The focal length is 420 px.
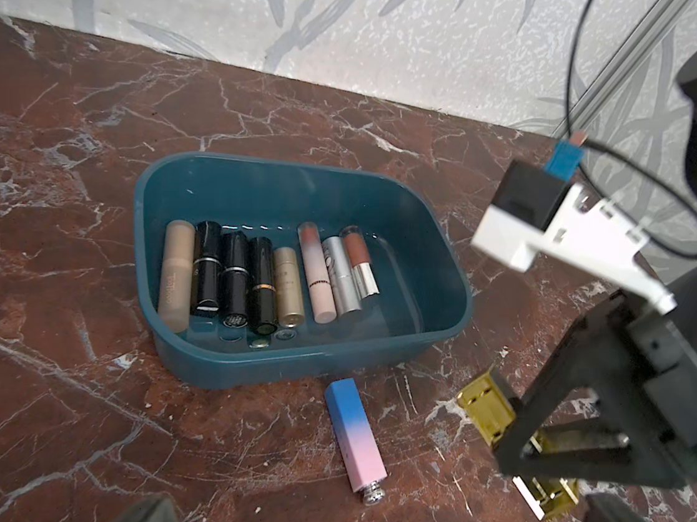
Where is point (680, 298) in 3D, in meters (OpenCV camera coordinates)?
(0.144, 0.015, 0.172)

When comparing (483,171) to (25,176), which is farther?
(483,171)

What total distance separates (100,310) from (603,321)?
12.01 inches

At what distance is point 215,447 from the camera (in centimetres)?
26.9

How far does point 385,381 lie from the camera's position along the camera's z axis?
344 mm

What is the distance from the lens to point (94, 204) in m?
0.346

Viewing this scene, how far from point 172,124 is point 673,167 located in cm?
78.1

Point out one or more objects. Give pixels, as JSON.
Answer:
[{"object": "storage box", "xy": [285, 363]}]

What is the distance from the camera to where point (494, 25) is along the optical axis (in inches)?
25.29

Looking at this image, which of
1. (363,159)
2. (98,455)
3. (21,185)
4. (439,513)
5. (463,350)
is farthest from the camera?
(363,159)

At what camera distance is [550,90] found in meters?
0.773

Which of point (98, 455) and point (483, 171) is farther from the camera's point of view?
point (483, 171)

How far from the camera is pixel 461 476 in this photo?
31.5 cm

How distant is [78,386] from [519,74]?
2.473 ft

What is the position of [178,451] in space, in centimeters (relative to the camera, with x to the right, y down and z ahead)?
(-10.3, 11.0, 26.0)

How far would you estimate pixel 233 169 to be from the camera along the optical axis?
34.0cm

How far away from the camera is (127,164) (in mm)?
382

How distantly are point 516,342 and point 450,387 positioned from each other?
0.111 metres
